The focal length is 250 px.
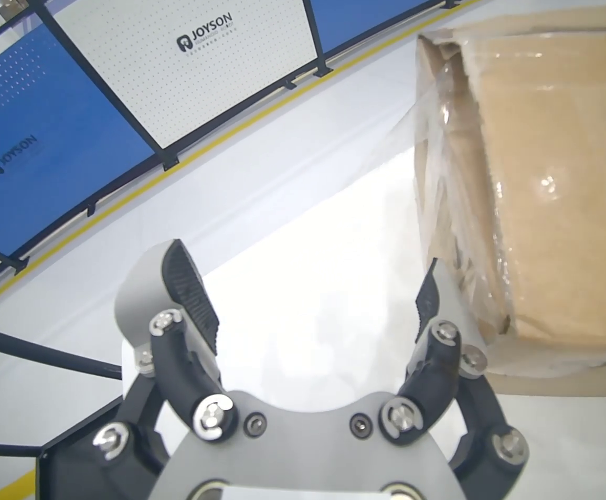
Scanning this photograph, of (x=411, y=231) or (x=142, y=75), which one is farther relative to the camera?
(x=142, y=75)

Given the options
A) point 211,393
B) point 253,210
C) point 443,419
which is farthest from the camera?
point 253,210

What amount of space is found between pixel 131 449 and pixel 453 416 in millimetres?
212

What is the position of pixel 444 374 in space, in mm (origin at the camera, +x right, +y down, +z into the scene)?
(40, 36, 69)

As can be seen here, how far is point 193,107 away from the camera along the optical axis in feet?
5.817

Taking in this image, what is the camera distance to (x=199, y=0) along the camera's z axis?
1426 millimetres

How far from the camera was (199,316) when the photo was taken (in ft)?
0.336

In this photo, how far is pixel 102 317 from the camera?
1285 millimetres

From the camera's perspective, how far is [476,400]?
7.3 cm

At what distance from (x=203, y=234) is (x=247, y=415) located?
1.442 meters

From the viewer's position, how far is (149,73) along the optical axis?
153.5 cm

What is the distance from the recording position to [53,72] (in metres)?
1.314

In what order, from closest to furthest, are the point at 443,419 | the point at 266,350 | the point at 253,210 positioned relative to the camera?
the point at 443,419, the point at 266,350, the point at 253,210

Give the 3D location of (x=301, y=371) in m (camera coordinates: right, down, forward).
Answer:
(-0.001, 0.115, 0.236)

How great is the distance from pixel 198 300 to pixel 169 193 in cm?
186.6

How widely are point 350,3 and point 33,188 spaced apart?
8.732ft

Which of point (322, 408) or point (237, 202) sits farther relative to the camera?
point (237, 202)

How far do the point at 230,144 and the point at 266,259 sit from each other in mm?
1754

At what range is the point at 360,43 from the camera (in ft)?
6.802

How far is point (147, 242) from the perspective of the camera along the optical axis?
150.0cm

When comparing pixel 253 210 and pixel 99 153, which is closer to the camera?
pixel 253 210

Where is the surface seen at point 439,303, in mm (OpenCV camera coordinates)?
(53, 21, 95)

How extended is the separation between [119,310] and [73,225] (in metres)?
2.507
